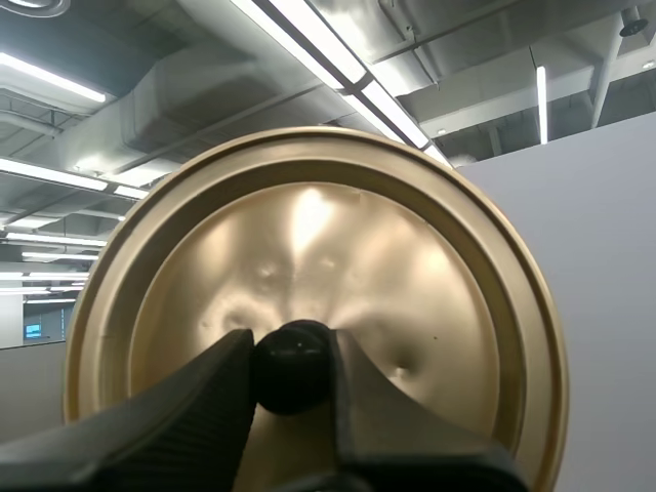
<question>Checking: how far is the spot at pixel (478, 97) from my camera right now in centimetres?</question>
<answer>roughly 293 centimetres</answer>
<question>How far into the scene is the spot at pixel (185, 151), counting from the camera in centimetres?</question>
<answer>roughly 298 centimetres</answer>
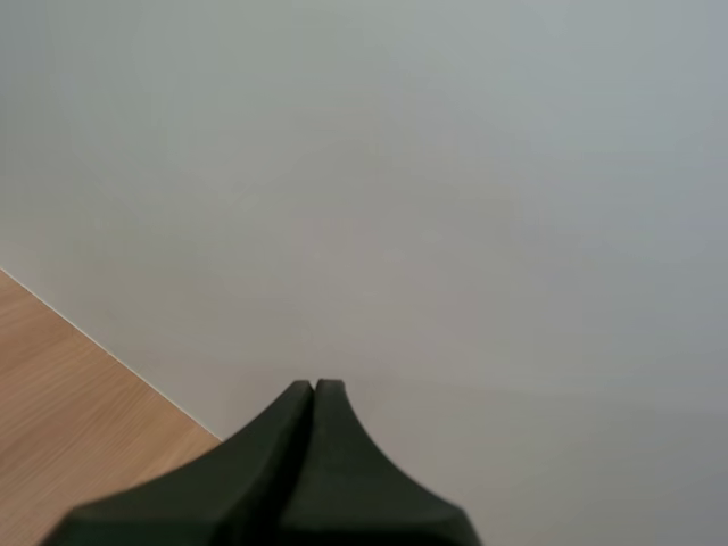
<question>Checking: how far is the spot at pixel (15, 165) from my camera right now in centimetres?</question>
<answer>roughly 46 centimetres</answer>
<question>How far into the scene is the spot at pixel (255, 216), counting from the camera in centimetres?</question>
<answer>roughly 36 centimetres</answer>
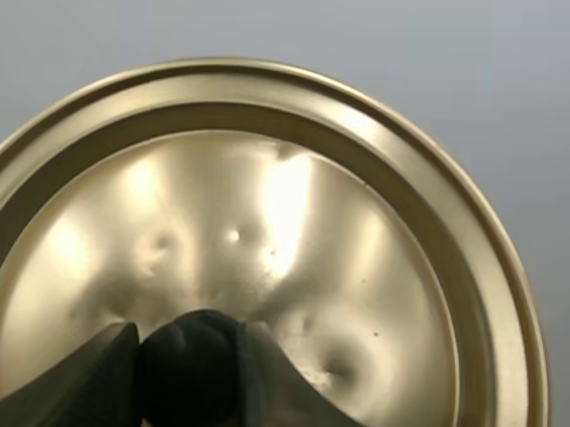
<question>Checking: how far is the spot at pixel (553, 172) from my camera right now in centimetres?</question>
<answer>roughly 52 centimetres</answer>
<question>How far into the scene is the spot at pixel (561, 276), counting from the camera in centimetres?</question>
<answer>roughly 53 centimetres</answer>
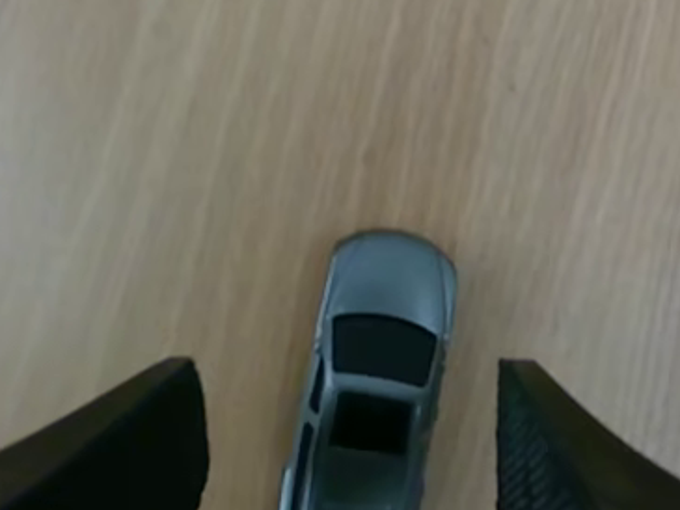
<question>Checking: how far is the spot at pixel (308, 367) from my camera right now in centimetres?</question>
<answer>roughly 14 centimetres</answer>
<question>How far into the scene is the spot at pixel (10, 412), counting from the camera in centimetres?</question>
<answer>roughly 16 centimetres</answer>
